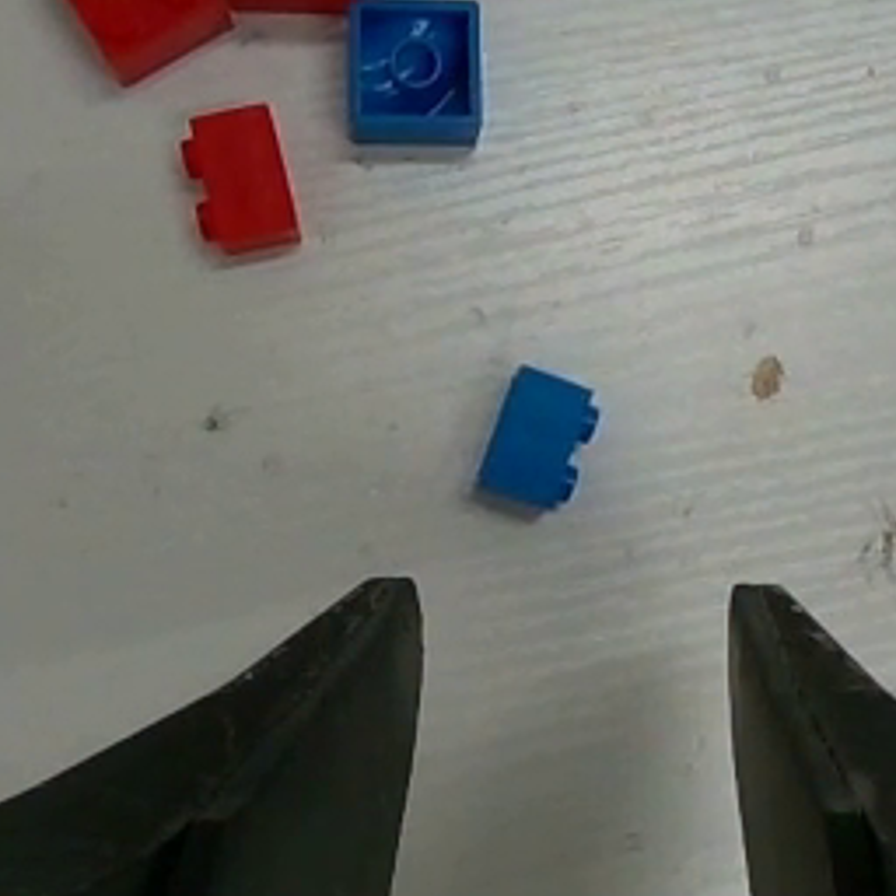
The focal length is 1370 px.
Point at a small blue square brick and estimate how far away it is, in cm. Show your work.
Position in the image: (414, 50)
Edge pixels: (348, 71), (481, 71)
Size in pixels = 481 − 348 = 133 px
Actual size ≈ 1.6 cm
Distance = focal length × actual size / size in pixels = 1370 × 1.6 / 133 = 16.5 cm
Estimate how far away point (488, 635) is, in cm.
17.3
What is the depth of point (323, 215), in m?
0.17
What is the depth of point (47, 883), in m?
0.07
